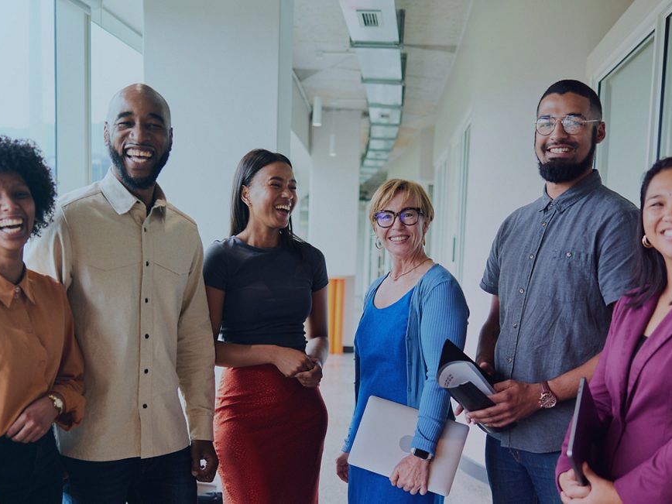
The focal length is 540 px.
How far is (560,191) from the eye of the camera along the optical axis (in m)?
1.64

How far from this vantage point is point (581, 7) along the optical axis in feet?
10.4

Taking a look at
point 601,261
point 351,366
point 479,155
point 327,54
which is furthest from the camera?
point 351,366

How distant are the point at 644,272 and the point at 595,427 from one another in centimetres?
37

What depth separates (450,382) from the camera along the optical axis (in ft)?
4.76

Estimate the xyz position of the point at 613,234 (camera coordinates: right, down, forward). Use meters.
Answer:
(0.75, -0.05, 1.45)

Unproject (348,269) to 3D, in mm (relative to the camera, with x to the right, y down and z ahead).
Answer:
(201, 261, 8349)

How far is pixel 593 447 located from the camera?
122 cm

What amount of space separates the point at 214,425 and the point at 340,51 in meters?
5.03

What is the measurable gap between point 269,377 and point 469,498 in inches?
89.3

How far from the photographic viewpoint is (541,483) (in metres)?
1.55

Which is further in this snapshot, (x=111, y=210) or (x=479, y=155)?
(x=479, y=155)

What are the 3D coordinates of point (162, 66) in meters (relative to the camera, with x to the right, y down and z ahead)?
(-0.95, -1.02, 3.00)

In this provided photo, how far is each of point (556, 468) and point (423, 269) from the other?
2.34 feet

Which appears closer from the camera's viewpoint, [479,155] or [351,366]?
[479,155]

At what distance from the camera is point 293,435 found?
1970 millimetres

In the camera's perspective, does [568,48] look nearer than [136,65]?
Yes

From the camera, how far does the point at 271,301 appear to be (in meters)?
2.00

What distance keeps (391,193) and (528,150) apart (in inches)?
78.1

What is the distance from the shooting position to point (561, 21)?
10.6ft

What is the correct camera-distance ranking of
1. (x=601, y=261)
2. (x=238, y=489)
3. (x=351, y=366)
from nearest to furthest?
(x=601, y=261) < (x=238, y=489) < (x=351, y=366)

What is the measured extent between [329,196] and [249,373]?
21.9ft

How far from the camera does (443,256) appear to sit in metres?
7.08
